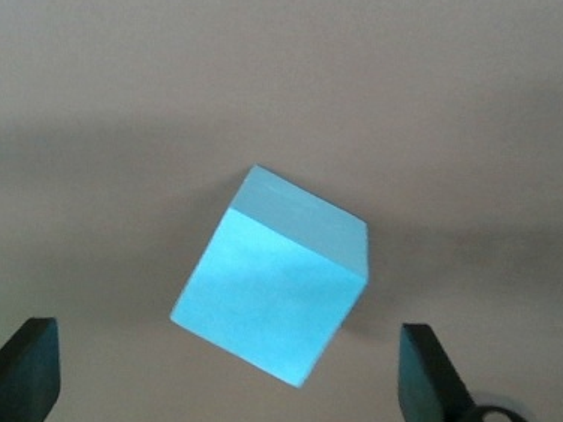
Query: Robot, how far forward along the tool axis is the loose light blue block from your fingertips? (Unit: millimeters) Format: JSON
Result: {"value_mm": 65}
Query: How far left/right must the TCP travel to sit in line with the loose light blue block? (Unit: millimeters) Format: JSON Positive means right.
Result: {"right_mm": 12}
